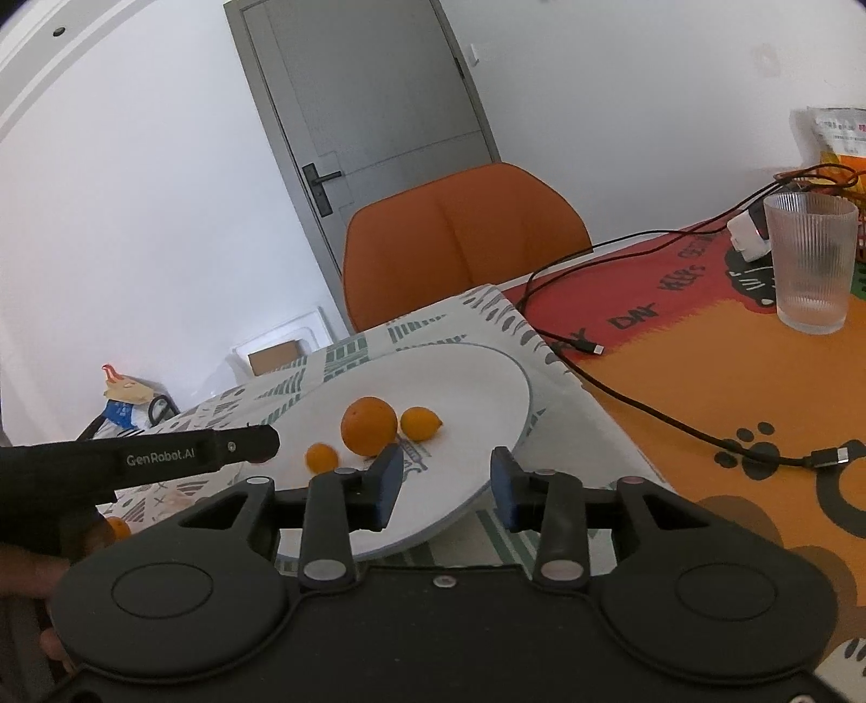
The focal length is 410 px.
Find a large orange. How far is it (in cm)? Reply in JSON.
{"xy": [368, 428], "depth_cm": 26.3}
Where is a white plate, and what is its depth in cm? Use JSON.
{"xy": [476, 389], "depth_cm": 27.7}
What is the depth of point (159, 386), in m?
1.66
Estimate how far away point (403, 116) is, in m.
1.46
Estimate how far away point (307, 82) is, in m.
1.32
